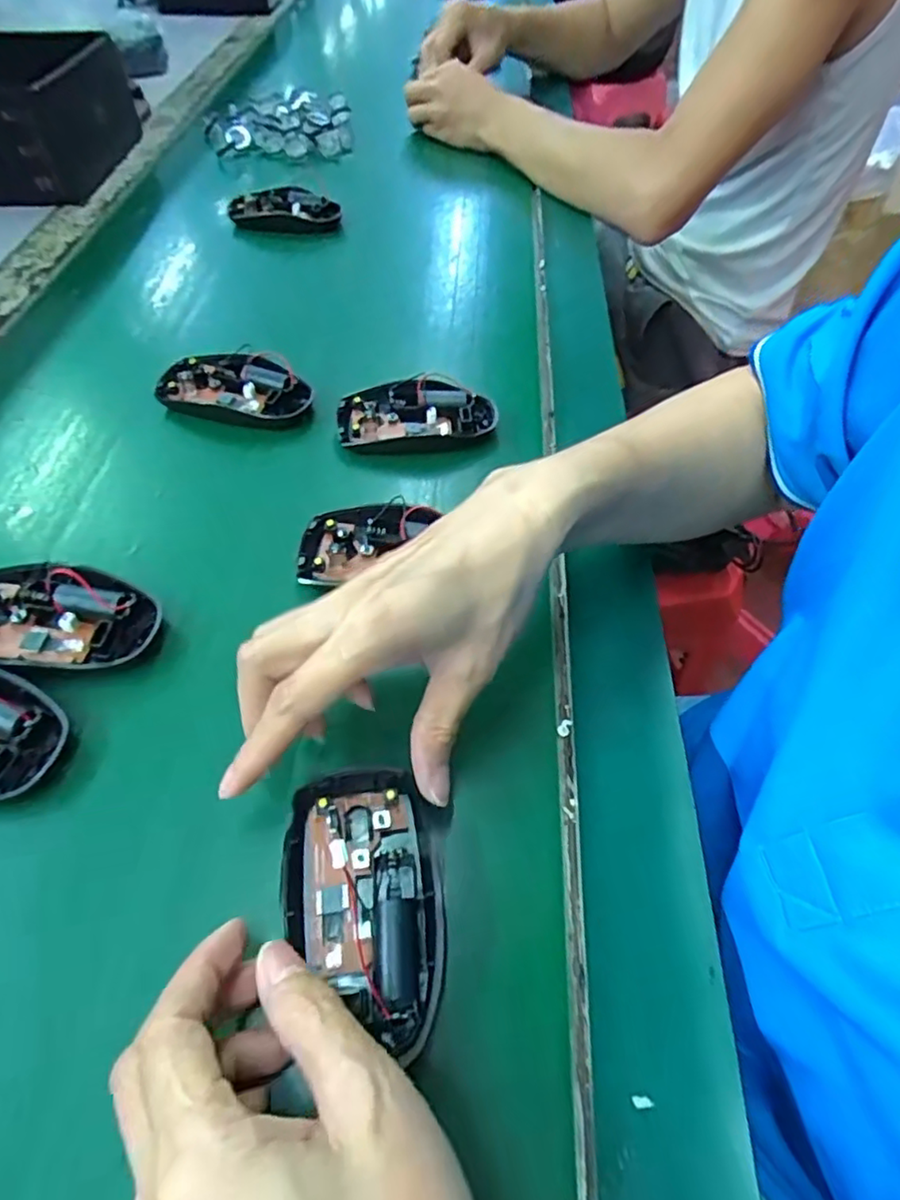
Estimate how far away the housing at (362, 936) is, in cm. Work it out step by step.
Edge pixels: (373, 769), (407, 1068)
Actual span ≈ 11.9 cm
Span in the image = √((407 - 373)² + (1068 - 769)²) = 301 px
Focal length ≈ 620 px
Distance = focal length × actual span / span in the image = 620 × 11.9 / 301 = 24.5 cm
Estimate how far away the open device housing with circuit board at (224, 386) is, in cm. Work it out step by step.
Edge pixels: (156, 383), (313, 396)
Actual span ≈ 10.7 cm
Span in the image = √((313 - 156)² + (396 - 383)²) = 158 px
Distance = focal length × actual span / span in the image = 620 × 10.7 / 158 = 42.0 cm
